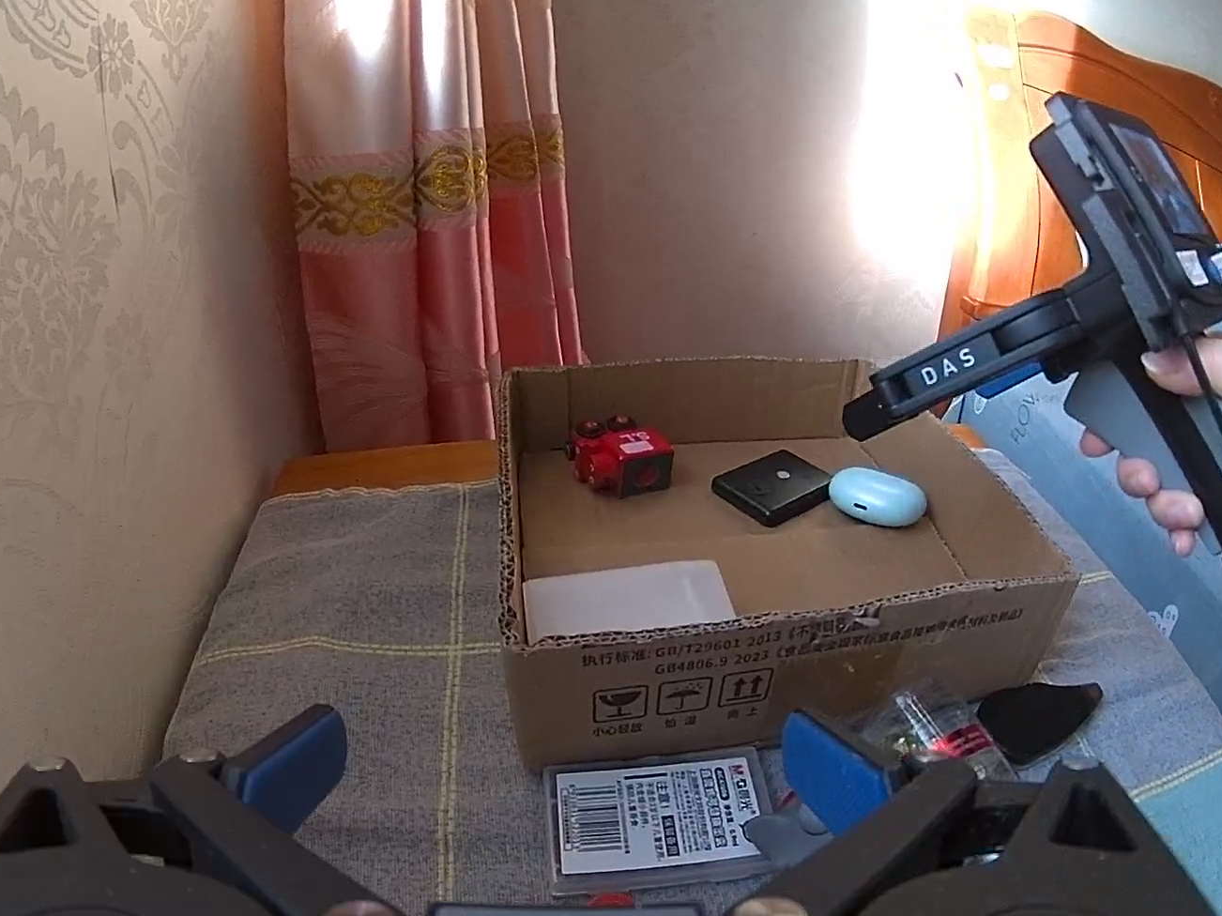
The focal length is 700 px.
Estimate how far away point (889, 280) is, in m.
1.091
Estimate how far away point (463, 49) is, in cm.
41.1
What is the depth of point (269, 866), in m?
0.067
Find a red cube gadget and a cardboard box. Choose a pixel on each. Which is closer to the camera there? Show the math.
Red cube gadget: pixel (617, 457), depth: about 39.9 cm
Cardboard box: pixel (851, 610), depth: about 23.9 cm
Compare the depths: 23.9 < 39.9
Closer: cardboard box
